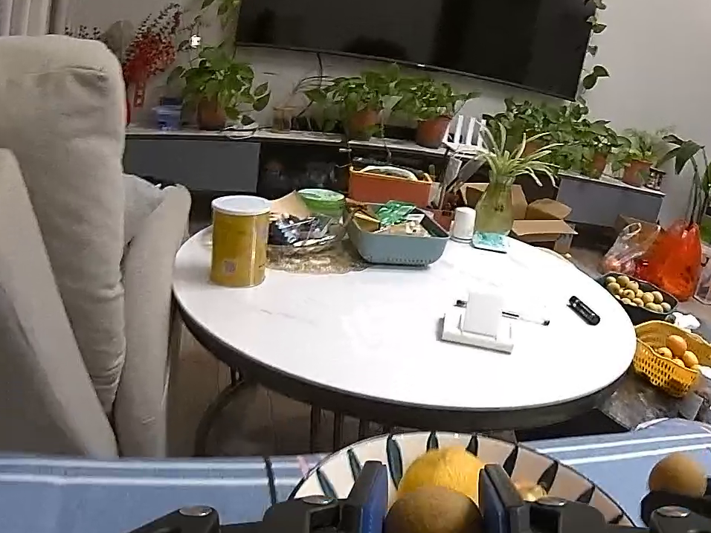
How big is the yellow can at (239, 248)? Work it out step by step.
Actual size ~ 13.3 cm
Edges: (239, 287), (241, 195)
Size in pixels = sqrt((241 - 239)**2 + (287 - 195)**2) = 92 px
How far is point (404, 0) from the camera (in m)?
2.074
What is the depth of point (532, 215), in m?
2.431
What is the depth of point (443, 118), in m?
2.322
